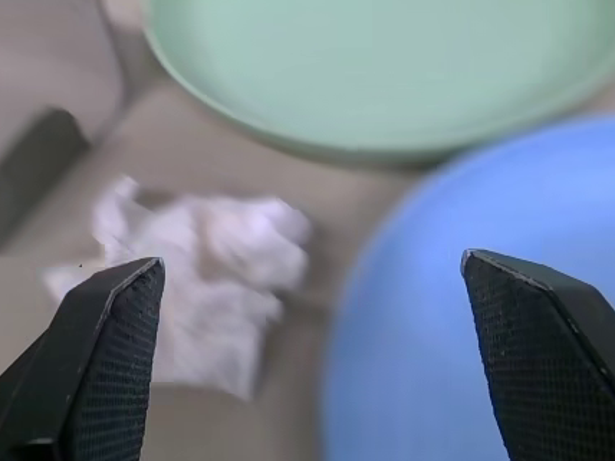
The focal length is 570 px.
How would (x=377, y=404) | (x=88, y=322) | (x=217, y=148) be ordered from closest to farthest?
(x=88, y=322) → (x=377, y=404) → (x=217, y=148)

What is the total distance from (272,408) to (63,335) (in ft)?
0.310

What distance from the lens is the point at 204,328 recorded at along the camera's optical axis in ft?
0.543

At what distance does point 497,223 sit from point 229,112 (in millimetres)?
103

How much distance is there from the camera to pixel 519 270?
0.288 ft

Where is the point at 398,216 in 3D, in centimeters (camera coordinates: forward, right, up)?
(17.8, 2.8, 0.4)

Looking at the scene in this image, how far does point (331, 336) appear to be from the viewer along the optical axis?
0.161 metres

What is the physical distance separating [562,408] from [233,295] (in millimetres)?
112

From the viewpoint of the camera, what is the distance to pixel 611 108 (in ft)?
0.713

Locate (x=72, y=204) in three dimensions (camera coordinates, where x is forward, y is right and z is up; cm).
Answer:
(20.0, -8.6, 1.0)

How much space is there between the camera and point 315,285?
17.5 centimetres

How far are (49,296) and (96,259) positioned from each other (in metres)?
0.019

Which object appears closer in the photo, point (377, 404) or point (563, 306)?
point (563, 306)

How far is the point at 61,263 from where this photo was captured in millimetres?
187

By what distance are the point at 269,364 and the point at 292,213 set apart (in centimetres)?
4.9

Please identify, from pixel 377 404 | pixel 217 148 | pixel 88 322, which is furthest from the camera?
pixel 217 148

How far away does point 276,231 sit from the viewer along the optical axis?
17.8 cm

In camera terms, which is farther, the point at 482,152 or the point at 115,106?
the point at 115,106

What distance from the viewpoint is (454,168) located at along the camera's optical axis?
0.596 feet

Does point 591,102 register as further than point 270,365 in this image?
Yes

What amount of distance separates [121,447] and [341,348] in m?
0.093

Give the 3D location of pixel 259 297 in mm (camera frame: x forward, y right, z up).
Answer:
(169, -15, -20)

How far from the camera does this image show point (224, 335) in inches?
6.47
